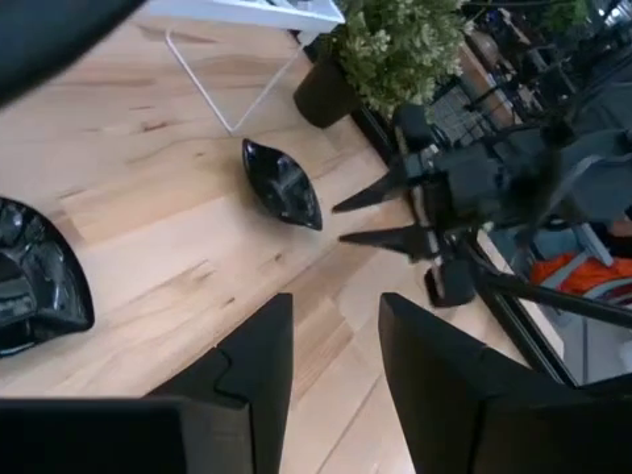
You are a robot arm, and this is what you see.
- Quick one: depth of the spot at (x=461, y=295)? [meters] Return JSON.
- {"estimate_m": 0.385}
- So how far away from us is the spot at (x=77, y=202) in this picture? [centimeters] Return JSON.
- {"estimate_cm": 29.1}
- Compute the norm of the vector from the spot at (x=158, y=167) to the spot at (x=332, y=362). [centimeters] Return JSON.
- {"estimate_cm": 22.6}
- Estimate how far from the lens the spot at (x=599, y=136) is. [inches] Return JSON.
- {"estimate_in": 12.5}
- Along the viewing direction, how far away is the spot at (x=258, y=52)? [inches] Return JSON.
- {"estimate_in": 22.5}
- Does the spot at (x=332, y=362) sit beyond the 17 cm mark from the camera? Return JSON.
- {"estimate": true}
